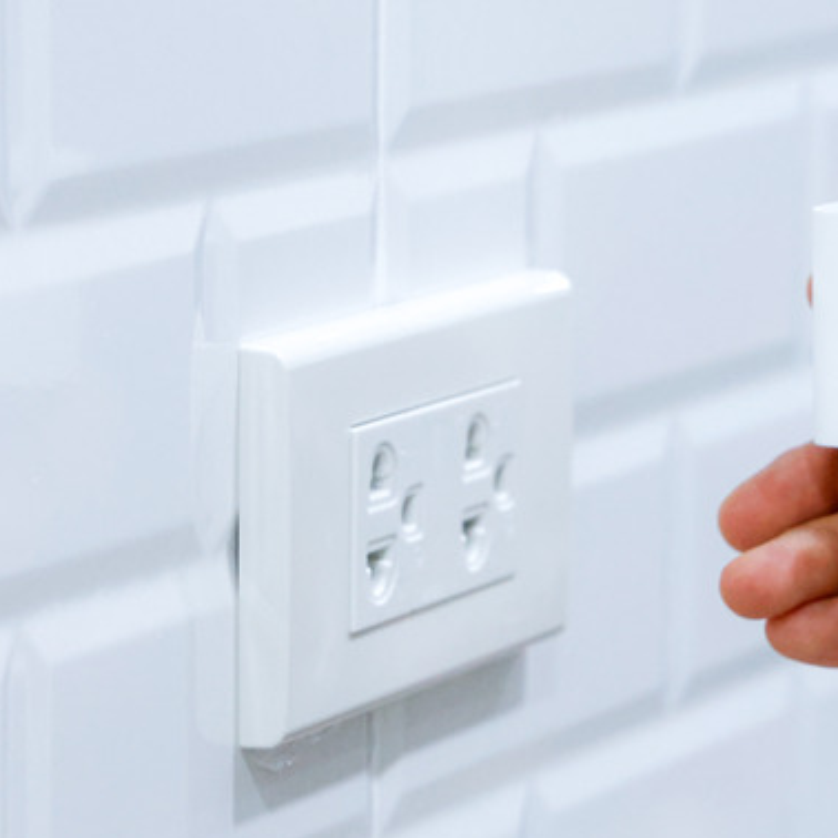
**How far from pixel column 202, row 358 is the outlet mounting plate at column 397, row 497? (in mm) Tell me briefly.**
They're about 48 mm apart.

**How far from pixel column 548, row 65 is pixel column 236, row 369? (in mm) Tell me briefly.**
They're about 98 mm apart.

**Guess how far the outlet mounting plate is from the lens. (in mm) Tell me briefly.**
Estimated at 640 mm.

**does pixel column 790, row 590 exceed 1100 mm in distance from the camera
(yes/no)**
No

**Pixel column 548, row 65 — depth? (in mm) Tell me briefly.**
Roughly 672 mm.

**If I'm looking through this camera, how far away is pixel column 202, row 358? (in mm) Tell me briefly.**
Approximately 614 mm.

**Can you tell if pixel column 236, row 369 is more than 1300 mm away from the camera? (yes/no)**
No

